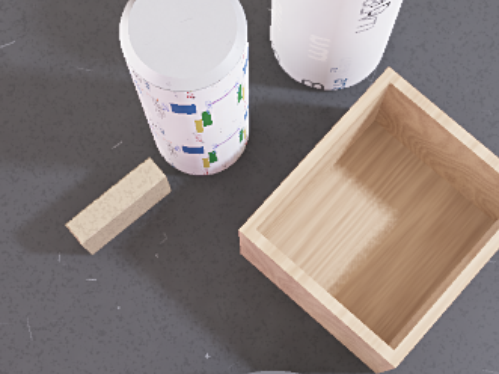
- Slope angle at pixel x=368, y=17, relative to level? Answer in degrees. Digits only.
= 90
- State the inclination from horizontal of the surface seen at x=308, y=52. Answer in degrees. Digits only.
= 90
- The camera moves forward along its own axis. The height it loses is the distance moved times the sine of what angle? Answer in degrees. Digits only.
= 75
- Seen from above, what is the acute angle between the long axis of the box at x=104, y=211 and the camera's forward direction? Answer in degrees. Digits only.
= 51
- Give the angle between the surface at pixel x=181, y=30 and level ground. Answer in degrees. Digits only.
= 0
